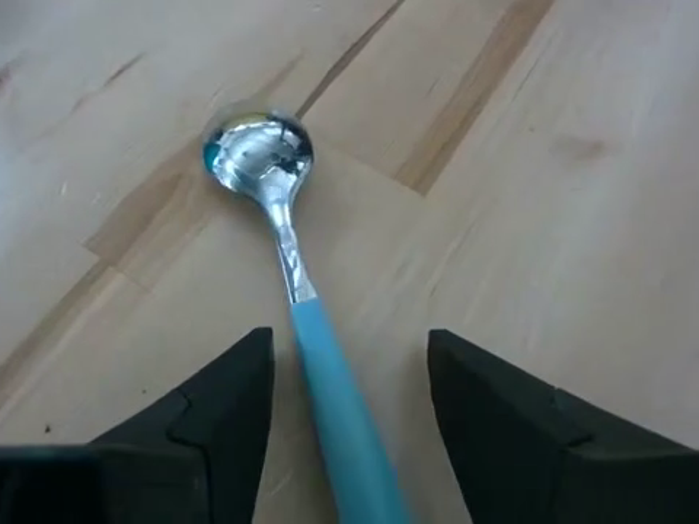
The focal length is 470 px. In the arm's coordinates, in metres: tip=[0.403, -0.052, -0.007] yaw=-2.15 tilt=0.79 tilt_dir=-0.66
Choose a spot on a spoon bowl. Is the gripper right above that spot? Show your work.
Spoon bowl: at (258, 150)
Where the gripper would land: (351, 350)
Error right in the image ≈ -0.023 m
Error up in the image ≈ 0.050 m
Image right, in the arm's axes = (cos(yaw), sin(yaw)) = (cos(-2.15), sin(-2.15)) = (-0.547, -0.837)
Image up, in the arm's axes = (-sin(yaw), cos(yaw)) = (0.837, -0.547)
Move = error right · image right + error up · image up = -0.023 · (-0.547, -0.837) + 0.050 · (0.837, -0.547) = (0.054, -0.008) m
Target = tip + move = (0.403, -0.052) + (0.054, -0.008) = (0.457, -0.060) m
Distance to move = √(0.054² + (-0.008)²) = 0.055 m
Lined up (within 0.02 m)? 0.055 ≥ 0.02, so no
